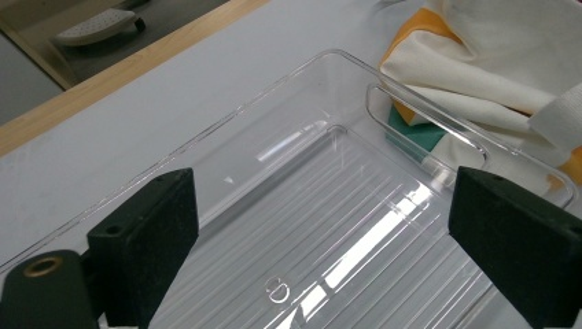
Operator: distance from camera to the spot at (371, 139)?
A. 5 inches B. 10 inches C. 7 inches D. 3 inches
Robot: B
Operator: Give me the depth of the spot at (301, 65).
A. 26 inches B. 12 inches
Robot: B
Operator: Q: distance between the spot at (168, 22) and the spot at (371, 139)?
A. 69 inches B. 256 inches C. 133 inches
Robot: A
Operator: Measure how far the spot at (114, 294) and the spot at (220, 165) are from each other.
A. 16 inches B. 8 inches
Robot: B
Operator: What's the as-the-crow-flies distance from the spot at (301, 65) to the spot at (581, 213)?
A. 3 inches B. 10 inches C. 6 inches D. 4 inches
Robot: B
